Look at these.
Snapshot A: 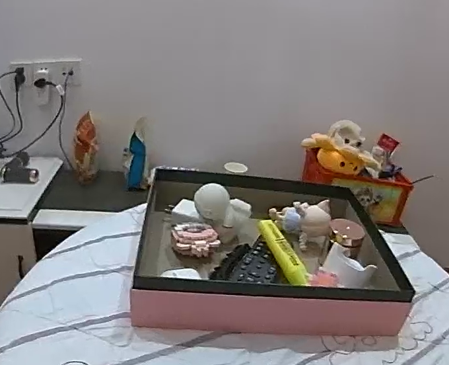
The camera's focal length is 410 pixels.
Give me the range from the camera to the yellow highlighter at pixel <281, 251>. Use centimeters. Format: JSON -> {"answer_cm": 44.4}
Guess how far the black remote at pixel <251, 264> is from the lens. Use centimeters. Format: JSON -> {"answer_cm": 44.3}
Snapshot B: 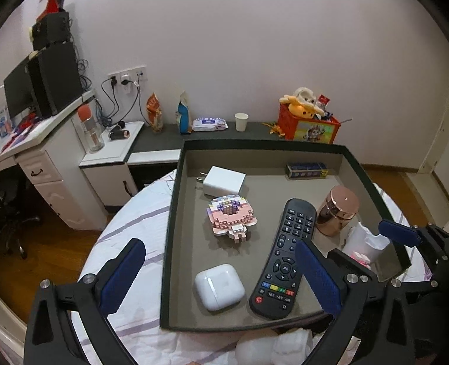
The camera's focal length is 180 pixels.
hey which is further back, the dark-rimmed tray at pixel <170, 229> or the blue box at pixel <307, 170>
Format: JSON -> {"answer": "blue box"}
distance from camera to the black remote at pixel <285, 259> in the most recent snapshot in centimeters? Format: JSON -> {"answer_cm": 17.4}
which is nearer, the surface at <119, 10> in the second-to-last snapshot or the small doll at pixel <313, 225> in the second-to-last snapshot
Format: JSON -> {"answer": "small doll at pixel <313, 225> in the second-to-last snapshot"}
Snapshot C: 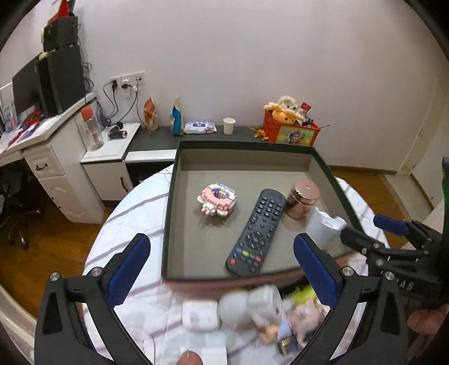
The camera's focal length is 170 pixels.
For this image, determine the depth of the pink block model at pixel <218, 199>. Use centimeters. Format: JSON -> {"answer_cm": 24.9}
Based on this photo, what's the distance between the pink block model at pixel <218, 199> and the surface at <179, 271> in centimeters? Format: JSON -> {"answer_cm": 11.5}
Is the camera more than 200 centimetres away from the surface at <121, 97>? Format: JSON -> {"answer": false}
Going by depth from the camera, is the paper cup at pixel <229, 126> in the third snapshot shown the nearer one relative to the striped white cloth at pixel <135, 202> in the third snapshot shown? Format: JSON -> {"answer": false}
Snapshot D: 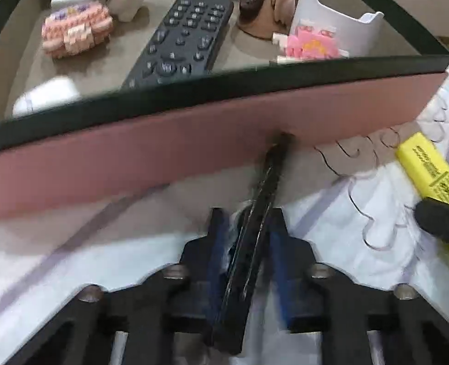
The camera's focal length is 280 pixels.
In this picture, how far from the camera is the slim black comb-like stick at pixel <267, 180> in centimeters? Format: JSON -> {"answer_cm": 12.0}
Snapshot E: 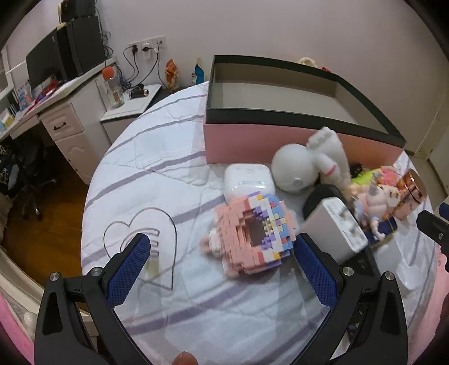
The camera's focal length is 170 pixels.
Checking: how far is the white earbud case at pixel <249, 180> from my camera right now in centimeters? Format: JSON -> {"answer_cm": 13.7}
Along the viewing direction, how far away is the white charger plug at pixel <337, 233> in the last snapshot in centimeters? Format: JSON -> {"answer_cm": 8.2}
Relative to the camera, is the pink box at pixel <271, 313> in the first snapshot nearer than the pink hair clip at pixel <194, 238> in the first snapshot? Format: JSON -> {"answer": true}
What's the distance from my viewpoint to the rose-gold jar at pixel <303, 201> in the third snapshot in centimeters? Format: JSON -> {"answer_cm": 23.6}
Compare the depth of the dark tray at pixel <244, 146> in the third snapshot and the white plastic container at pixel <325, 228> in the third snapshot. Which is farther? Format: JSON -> {"answer": "dark tray"}
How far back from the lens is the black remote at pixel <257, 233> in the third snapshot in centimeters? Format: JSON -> {"answer_cm": 22.9}
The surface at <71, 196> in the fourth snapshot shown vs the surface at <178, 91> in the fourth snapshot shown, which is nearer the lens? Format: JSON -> {"answer": "surface at <178, 91> in the fourth snapshot shown"}
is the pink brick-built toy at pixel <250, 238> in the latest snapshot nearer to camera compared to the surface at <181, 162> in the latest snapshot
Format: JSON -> {"answer": true}
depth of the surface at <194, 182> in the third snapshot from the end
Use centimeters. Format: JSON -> {"answer_cm": 30.8}
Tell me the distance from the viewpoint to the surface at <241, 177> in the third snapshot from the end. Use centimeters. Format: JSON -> {"answer_cm": 32.7}
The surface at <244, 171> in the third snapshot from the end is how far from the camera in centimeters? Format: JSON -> {"answer_cm": 33.9}
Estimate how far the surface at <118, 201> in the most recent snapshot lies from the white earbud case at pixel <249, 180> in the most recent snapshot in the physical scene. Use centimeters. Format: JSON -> {"answer_cm": 11.8}
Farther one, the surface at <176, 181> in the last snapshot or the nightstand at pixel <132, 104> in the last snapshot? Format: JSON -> {"answer": "nightstand at pixel <132, 104> in the last snapshot"}
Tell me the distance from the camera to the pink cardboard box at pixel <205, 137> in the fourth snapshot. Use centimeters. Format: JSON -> {"answer_cm": 11.0}
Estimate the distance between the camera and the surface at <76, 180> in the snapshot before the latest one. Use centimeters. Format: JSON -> {"answer_cm": 10.6}
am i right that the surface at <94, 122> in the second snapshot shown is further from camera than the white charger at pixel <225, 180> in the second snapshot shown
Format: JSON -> {"answer": true}
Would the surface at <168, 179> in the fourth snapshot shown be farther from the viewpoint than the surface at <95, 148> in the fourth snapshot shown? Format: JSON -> {"answer": true}
